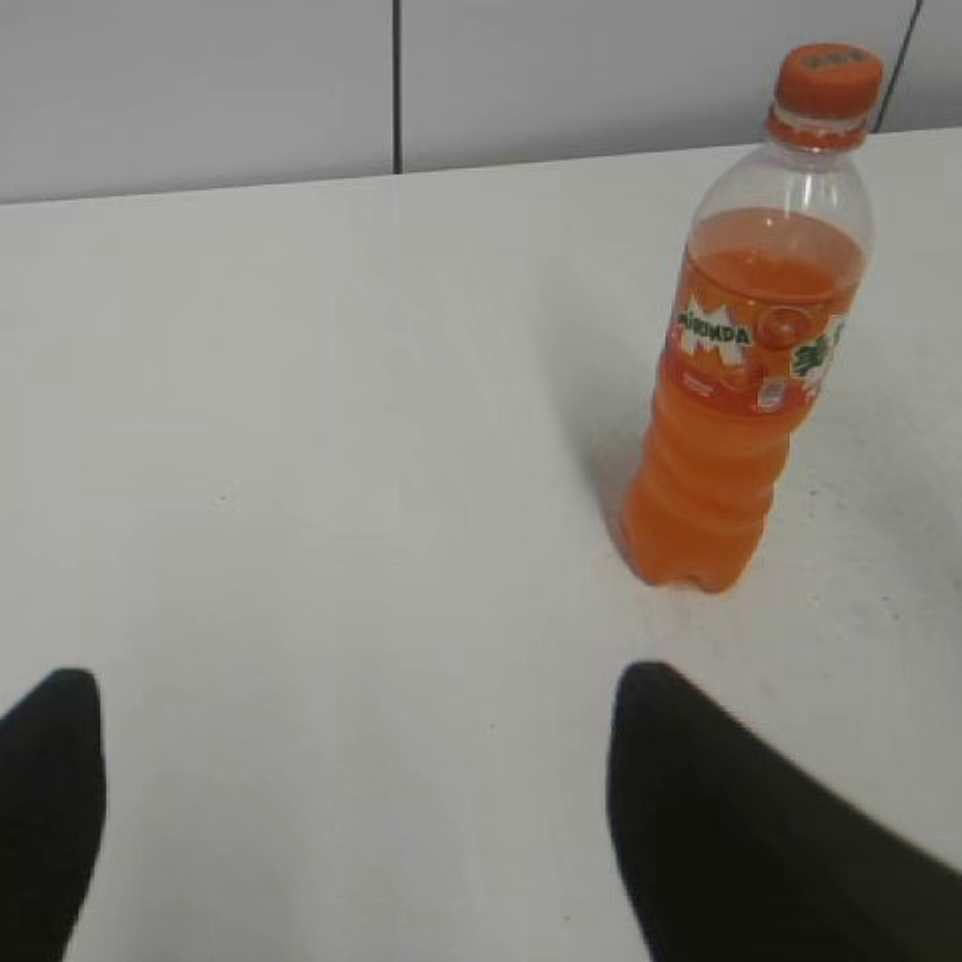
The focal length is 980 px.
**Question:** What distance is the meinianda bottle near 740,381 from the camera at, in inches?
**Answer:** 14.5 in.

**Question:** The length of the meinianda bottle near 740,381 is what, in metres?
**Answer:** 0.228 m.

